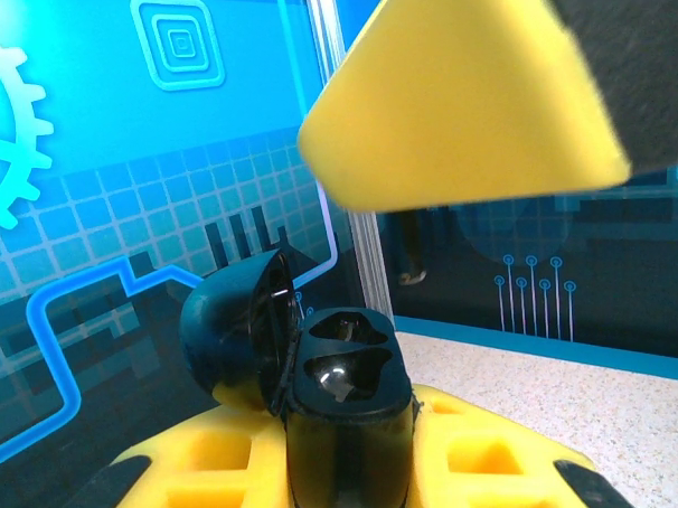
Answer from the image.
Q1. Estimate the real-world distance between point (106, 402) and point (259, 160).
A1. The distance separating point (106, 402) and point (259, 160) is roughly 39.2 cm.

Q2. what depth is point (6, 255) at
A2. Point (6, 255) has a depth from the camera of 44.2 cm.

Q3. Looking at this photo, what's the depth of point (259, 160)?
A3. Point (259, 160) sits 68.2 cm from the camera.

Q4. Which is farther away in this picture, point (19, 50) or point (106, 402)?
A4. Of point (19, 50) and point (106, 402), the one sitting further away is point (106, 402).

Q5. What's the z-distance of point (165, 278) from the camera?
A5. Point (165, 278) lies at roughly 57.1 cm from the camera.

